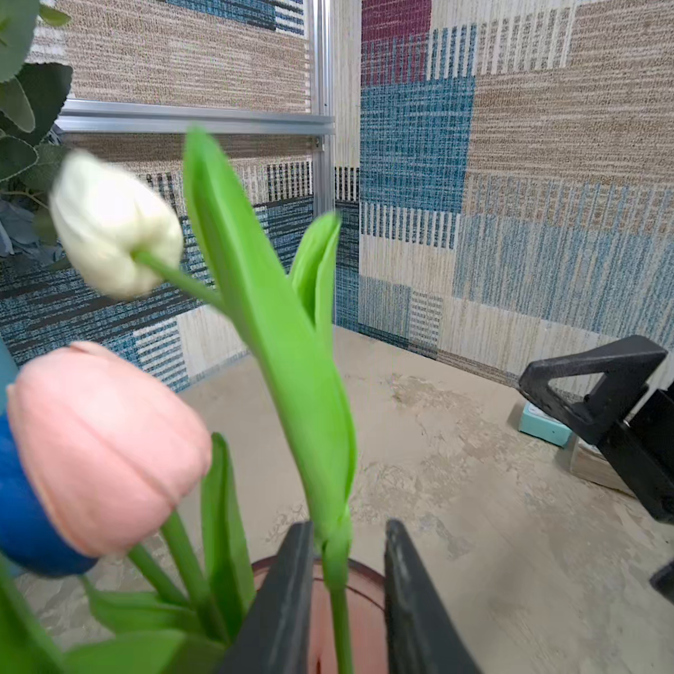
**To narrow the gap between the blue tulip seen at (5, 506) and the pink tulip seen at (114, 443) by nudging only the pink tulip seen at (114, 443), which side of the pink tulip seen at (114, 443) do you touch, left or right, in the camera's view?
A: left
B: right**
B

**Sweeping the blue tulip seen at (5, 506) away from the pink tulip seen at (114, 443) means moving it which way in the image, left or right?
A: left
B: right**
A

